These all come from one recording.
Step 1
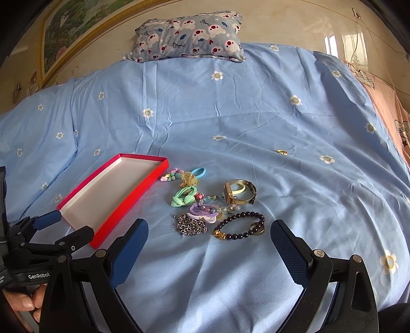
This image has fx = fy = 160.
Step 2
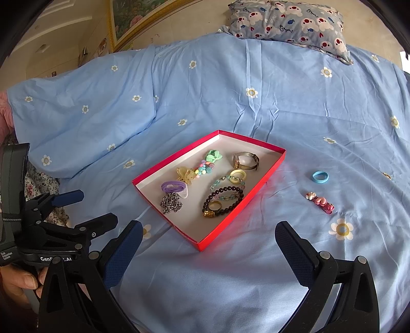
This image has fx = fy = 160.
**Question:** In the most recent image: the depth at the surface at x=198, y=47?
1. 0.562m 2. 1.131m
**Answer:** 1.

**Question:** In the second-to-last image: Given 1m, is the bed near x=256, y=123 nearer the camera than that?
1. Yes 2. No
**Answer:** 1.

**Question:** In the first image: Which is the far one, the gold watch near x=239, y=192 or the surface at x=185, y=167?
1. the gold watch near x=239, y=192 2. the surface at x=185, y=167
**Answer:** 2.

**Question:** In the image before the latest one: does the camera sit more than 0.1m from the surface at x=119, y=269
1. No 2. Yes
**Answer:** 1.

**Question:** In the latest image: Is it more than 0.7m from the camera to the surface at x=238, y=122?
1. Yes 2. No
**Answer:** 2.

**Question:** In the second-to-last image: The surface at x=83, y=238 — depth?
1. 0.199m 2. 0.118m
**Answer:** 2.

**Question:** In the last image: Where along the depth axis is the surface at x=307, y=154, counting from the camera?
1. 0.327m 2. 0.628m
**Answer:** 1.

